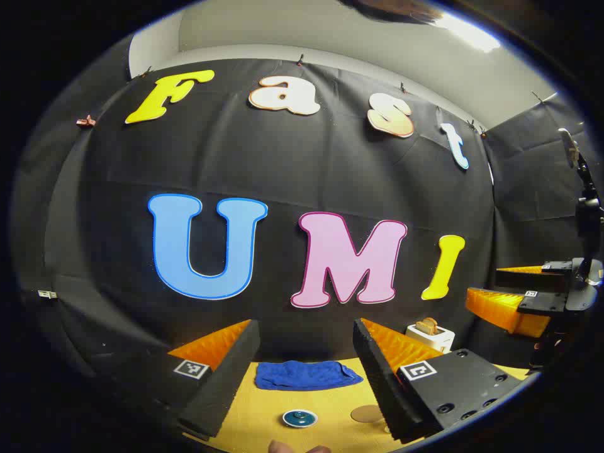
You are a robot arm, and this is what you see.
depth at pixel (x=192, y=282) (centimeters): 44.6
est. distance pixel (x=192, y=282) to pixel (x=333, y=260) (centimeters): 38.7
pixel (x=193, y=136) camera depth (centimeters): 47.2
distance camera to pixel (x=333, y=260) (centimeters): 54.0
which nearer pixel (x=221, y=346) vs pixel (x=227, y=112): pixel (x=221, y=346)
